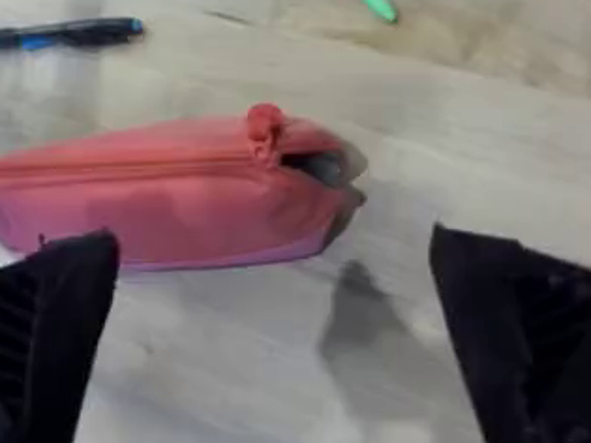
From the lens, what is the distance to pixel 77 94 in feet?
1.486

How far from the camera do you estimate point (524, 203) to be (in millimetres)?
364

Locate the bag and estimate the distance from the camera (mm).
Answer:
[160,188], 332 mm

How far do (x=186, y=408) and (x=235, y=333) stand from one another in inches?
2.12

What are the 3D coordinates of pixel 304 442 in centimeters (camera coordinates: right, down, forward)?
(0.5, 12.2, 38.6)

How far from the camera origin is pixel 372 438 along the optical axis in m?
0.376

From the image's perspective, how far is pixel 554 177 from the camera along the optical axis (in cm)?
36.1

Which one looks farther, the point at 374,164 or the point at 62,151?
the point at 374,164

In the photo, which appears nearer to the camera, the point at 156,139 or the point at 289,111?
the point at 156,139

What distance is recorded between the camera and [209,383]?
406 millimetres

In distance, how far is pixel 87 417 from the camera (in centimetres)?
42.7

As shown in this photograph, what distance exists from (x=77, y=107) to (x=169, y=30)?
81 mm

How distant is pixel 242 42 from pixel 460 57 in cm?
13.2

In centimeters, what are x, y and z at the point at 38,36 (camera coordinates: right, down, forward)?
(-17.6, -12.7, 45.9)

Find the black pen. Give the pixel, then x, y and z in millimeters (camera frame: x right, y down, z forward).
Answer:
(59, 34), at (-160, -126, 454)

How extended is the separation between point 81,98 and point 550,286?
37.3cm

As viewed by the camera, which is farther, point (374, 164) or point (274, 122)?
point (374, 164)

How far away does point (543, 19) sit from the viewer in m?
0.372

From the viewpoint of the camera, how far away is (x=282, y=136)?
0.323 metres
